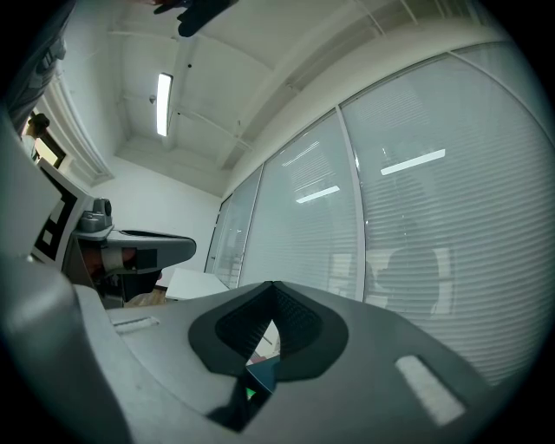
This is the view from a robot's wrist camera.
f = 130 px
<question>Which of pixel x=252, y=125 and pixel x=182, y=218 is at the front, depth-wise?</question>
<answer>The nearer one is pixel x=252, y=125.</answer>
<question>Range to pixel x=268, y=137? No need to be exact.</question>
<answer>Looks like 1.8 m.</answer>
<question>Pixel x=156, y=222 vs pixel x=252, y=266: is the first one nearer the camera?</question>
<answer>No</answer>
